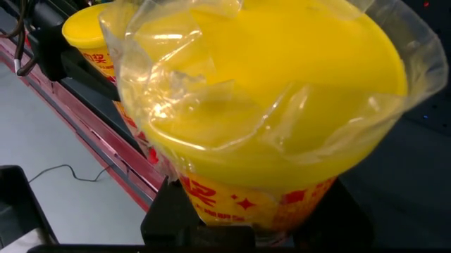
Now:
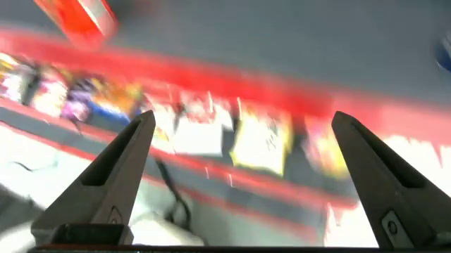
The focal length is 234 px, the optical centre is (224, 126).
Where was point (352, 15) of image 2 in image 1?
out of view
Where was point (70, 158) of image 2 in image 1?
[113, 184]
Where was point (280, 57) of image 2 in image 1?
out of view
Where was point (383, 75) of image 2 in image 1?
out of view
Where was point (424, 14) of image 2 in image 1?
out of view
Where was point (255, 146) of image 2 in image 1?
out of view
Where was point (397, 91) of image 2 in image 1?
out of view
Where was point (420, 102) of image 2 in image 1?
out of view
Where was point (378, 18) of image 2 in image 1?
out of view
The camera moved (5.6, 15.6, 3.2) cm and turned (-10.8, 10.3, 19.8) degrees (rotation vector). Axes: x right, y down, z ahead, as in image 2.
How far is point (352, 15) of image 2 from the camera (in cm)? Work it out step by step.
Same point in image 1: out of view, so can't triangulate
Estimated depth ≈ 23.9 cm
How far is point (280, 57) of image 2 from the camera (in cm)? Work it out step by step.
Same point in image 1: out of view, so can't triangulate
Estimated depth ≈ 22.5 cm
